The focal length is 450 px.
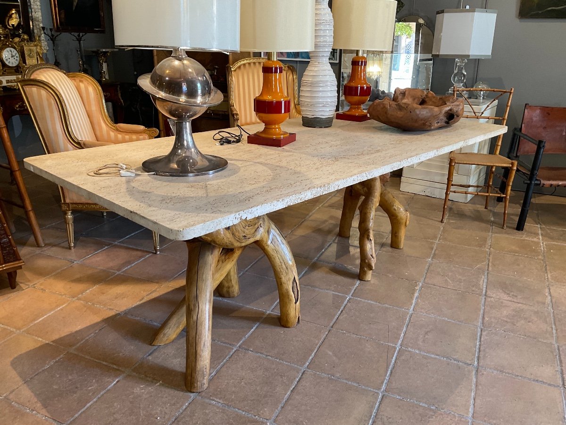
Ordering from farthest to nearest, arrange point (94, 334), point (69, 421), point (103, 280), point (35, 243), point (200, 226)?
1. point (35, 243)
2. point (103, 280)
3. point (94, 334)
4. point (69, 421)
5. point (200, 226)

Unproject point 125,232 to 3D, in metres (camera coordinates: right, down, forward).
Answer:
(-1.04, 0.13, 2.98)

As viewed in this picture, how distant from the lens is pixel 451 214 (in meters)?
3.32

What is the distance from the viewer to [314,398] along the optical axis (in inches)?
61.9

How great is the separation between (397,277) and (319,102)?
101 cm

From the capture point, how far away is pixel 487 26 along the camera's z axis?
10.6 ft

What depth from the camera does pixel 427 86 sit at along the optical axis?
153 inches

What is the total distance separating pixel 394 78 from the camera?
3.95 meters

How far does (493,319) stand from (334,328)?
732 millimetres

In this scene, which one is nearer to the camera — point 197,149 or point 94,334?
point 197,149

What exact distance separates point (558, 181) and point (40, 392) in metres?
3.02

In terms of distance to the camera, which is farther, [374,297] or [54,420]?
[374,297]

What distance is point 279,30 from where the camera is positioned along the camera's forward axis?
1632mm

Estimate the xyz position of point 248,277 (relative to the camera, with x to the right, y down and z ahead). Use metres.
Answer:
(-0.18, 0.35, 2.40)

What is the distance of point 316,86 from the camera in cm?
219

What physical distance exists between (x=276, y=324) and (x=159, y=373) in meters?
0.54

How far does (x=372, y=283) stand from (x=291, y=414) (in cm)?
100

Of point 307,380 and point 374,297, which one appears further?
point 374,297

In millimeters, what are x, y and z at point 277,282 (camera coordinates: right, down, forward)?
(-23, 295, 1906)

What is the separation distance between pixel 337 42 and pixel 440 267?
134 centimetres

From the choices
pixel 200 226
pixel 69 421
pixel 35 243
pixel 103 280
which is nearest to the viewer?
pixel 200 226

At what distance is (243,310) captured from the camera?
2.11 m

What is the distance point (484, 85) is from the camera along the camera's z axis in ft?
11.8
